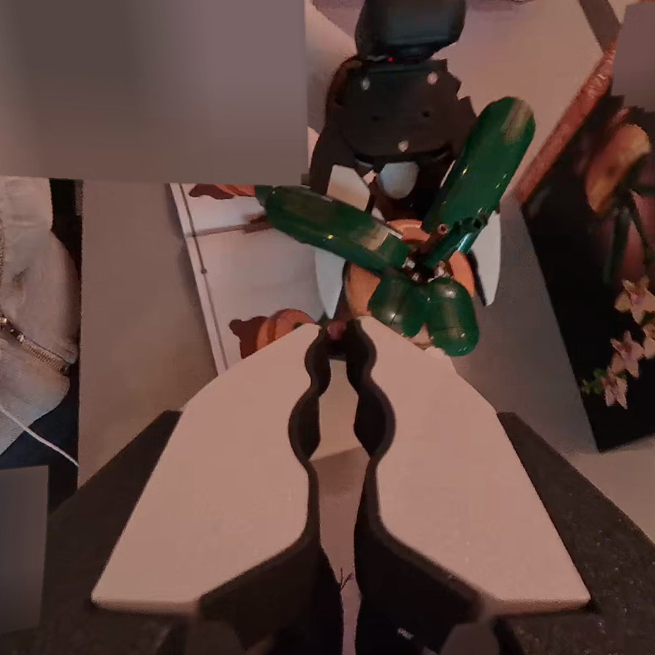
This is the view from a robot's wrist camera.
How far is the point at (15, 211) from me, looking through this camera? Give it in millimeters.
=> It's roughly 350 millimeters from the lens.
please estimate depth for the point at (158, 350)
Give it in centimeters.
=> Depth: 36.6 centimeters.
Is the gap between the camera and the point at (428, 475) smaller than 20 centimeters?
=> yep
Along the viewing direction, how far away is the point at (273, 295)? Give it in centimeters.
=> About 39.8 centimeters.
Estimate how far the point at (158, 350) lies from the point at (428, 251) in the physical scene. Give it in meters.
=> roughly 0.204 meters
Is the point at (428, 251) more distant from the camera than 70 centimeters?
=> nope
